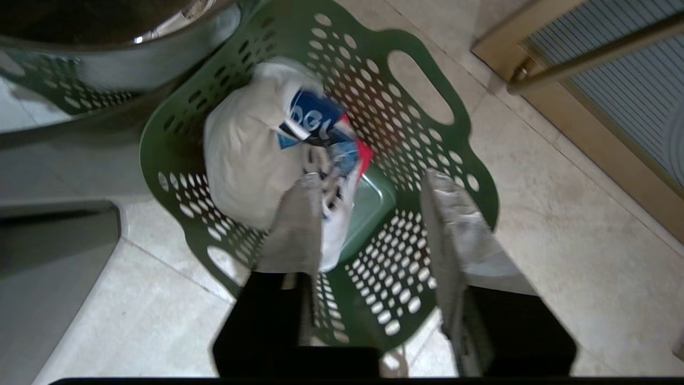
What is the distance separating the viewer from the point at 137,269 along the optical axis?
66.0 cm

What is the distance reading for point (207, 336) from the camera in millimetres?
684

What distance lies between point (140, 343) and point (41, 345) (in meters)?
0.15

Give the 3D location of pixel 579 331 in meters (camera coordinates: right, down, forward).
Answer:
(0.537, 0.311, 0.778)

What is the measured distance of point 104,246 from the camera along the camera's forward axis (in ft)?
1.93

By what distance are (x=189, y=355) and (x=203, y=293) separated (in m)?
0.12

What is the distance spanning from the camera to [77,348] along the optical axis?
2.114 feet

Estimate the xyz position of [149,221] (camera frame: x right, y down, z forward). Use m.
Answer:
(-0.363, 0.051, 0.657)

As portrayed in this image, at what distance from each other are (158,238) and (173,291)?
10.7cm

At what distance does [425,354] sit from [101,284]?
2.200ft

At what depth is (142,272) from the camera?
0.66 meters

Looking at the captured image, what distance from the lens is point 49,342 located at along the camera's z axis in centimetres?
57.2

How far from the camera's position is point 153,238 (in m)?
0.66

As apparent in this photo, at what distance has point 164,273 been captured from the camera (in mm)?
672

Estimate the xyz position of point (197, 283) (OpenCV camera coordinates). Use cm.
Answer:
(-28.3, 17.6, 68.4)

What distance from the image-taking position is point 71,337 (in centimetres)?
64.2
